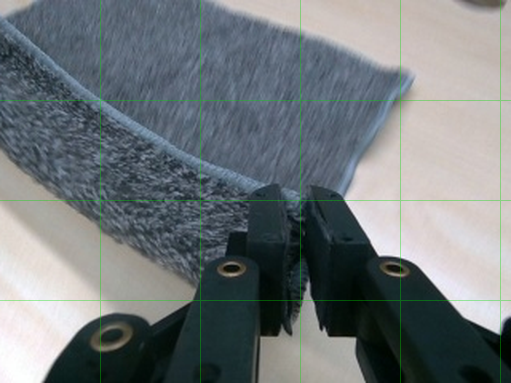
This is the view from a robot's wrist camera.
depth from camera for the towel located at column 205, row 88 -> 8.8 inches.
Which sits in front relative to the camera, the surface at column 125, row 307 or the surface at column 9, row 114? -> The surface at column 125, row 307.
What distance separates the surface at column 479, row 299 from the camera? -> 6.2 inches.
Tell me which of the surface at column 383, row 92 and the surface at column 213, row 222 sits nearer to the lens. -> The surface at column 213, row 222.
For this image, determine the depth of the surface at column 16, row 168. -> 7.4 inches.
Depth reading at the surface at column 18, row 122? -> 7.0 inches.
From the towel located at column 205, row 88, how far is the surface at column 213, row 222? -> 4.9 inches.
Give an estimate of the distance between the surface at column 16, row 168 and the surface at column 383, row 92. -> 8.9 inches.
